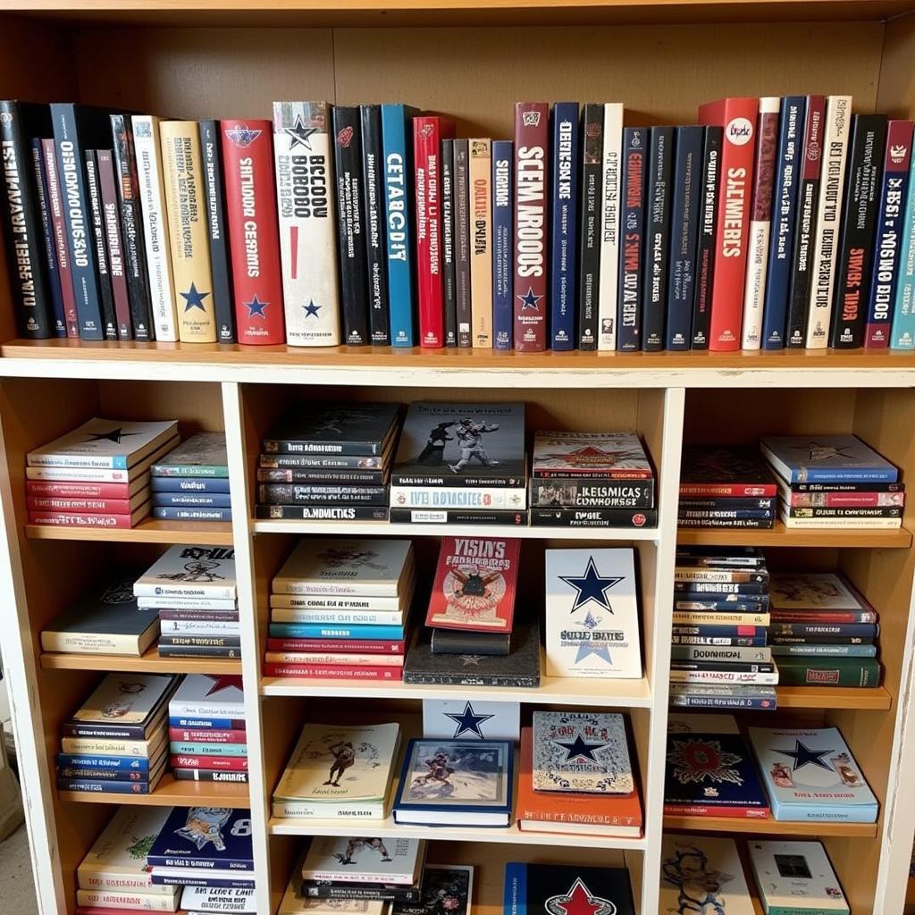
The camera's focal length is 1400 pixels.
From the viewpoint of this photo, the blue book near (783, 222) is 4.3 feet away.
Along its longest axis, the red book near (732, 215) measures 0.8 feet.
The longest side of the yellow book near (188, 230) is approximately 0.7 feet.
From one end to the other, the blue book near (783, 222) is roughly 0.8 feet.
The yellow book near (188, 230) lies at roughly 4.4 feet from the camera.
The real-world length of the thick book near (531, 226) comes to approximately 0.8 feet.
